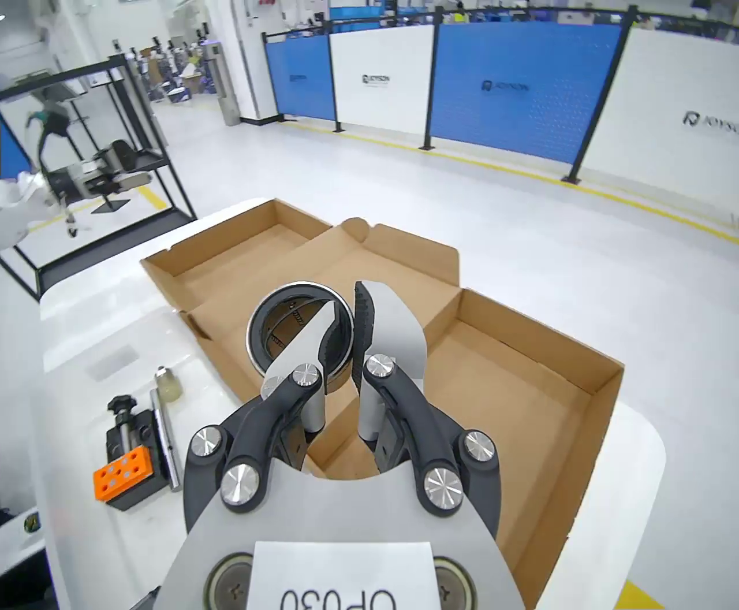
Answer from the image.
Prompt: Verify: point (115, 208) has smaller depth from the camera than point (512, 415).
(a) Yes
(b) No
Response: b

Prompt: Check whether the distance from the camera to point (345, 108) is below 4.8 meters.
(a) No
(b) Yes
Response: b

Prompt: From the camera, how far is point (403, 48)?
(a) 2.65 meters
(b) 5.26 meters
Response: a

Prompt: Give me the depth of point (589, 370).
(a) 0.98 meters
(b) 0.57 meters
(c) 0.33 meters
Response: c

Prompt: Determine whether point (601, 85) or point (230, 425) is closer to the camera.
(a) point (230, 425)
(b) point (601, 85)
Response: a

